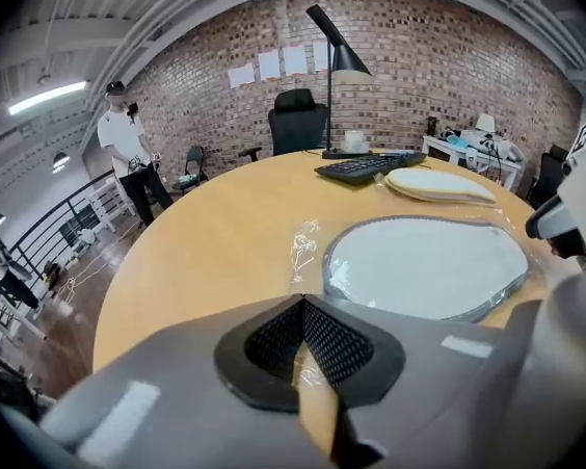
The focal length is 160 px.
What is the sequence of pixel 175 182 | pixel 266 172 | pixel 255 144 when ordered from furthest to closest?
pixel 175 182, pixel 255 144, pixel 266 172

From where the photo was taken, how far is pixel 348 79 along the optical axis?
3.328ft

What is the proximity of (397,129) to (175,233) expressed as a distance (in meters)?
1.88

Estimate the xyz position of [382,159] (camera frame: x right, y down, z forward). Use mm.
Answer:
(238, -196, 351)

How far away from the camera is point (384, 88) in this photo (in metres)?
0.97

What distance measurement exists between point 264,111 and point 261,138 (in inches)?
12.23

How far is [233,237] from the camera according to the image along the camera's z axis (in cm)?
23.1

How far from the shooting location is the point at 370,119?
1203 mm

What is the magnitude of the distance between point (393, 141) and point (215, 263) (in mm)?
1844

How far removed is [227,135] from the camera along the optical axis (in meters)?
1.69

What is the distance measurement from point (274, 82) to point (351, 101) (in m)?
0.81

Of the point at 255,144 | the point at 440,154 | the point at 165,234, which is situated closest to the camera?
the point at 165,234

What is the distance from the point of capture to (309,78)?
109.5 centimetres

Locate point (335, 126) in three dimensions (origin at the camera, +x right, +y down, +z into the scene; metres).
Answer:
(0.421, -1.098, 1.349)

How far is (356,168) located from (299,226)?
20.6 cm

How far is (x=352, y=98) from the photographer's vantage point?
112.4cm

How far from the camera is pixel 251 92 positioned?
1.29 metres

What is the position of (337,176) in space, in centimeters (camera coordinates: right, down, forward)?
(9.3, -12.3, 31.1)

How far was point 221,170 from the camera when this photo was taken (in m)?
2.04

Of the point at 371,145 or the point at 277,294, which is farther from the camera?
the point at 371,145

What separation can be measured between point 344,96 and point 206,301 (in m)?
1.79

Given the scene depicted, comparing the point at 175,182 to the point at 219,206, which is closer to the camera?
the point at 219,206

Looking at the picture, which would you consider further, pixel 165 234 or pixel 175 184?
pixel 175 184
